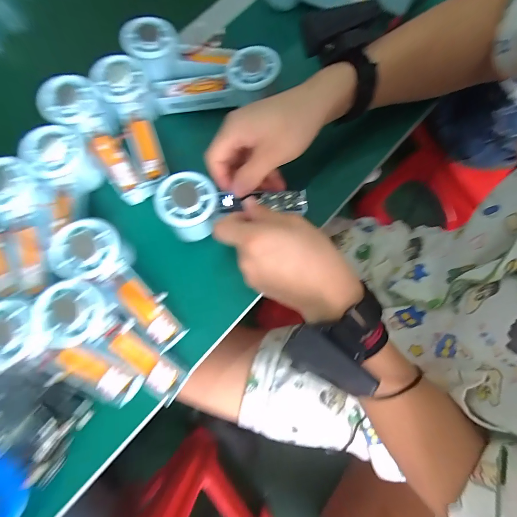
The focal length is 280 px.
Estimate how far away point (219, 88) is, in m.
0.32
